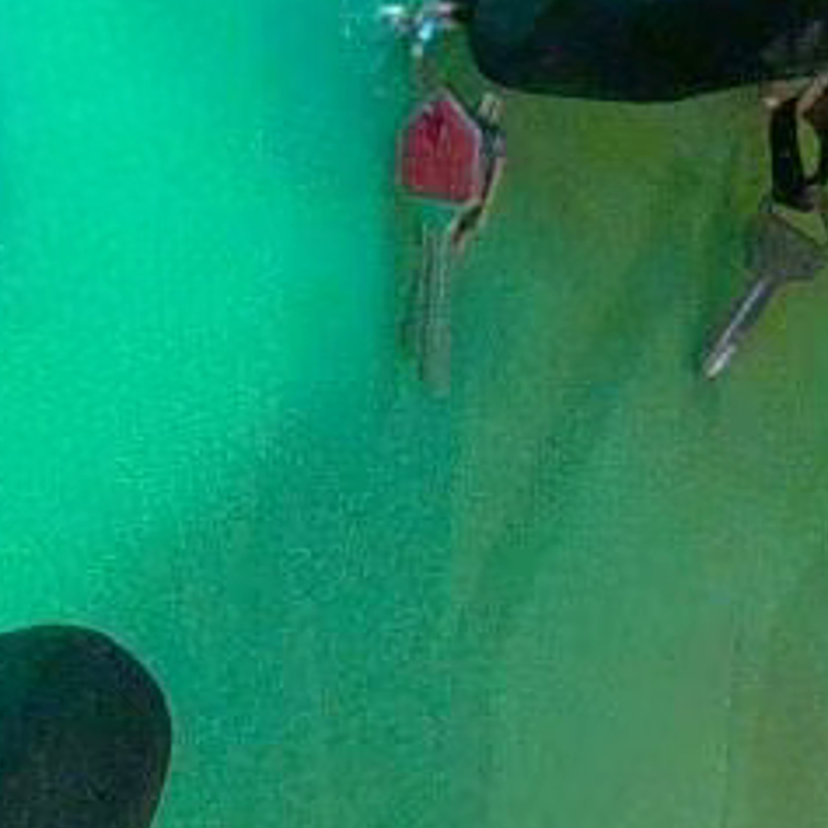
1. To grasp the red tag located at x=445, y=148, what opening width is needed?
About 1.5 cm
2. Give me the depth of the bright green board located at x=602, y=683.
About 32.4 cm
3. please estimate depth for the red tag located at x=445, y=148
About 24.0 cm
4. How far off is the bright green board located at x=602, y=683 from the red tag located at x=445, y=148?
About 13.1 cm
